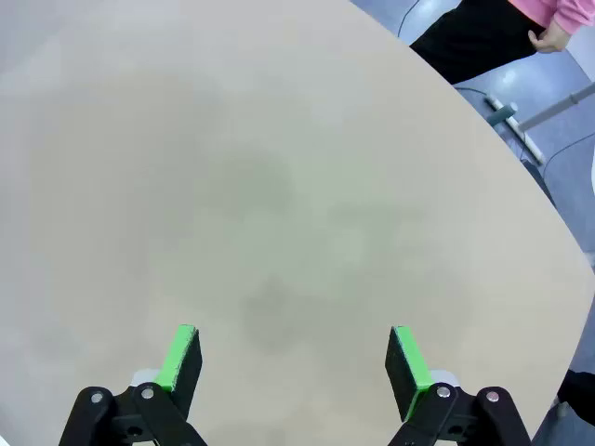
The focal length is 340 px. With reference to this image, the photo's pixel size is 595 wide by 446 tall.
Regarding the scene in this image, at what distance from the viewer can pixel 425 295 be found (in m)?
0.286

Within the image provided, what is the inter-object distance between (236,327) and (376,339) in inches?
4.62

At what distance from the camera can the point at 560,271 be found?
335 mm

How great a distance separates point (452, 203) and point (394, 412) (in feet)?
0.670

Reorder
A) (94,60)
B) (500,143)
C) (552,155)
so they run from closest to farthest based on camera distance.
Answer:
(94,60) < (500,143) < (552,155)

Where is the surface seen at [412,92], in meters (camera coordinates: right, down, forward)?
(0.118, -0.144, 0.317)

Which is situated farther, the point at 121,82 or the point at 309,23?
the point at 309,23

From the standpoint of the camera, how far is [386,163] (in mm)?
296

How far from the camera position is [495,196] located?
322mm

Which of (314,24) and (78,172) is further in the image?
(314,24)

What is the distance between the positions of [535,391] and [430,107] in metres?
0.359

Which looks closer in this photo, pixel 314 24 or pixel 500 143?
pixel 314 24

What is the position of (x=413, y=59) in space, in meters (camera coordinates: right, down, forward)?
(0.127, -0.189, 0.327)

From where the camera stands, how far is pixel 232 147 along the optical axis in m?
0.268

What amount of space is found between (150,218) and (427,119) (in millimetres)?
277

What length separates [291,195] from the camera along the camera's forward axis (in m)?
0.272

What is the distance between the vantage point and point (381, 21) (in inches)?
56.25

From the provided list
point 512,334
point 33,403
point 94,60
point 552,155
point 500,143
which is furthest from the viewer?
point 552,155

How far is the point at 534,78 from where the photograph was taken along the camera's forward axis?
165.8 centimetres

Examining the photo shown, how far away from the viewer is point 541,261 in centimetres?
32.8

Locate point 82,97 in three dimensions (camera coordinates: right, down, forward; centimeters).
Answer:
(-19.7, -12.2, 24.5)

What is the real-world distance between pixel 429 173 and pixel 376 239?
8.9cm

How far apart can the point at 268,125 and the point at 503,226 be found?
0.265 m
